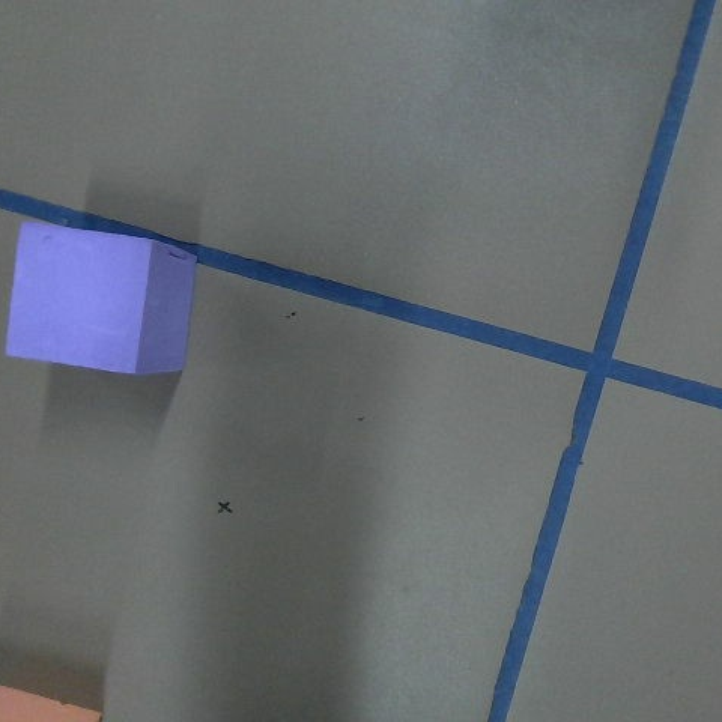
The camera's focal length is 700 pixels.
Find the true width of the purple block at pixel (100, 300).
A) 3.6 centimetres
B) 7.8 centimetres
B)
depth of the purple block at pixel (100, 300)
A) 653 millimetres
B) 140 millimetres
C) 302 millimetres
C)
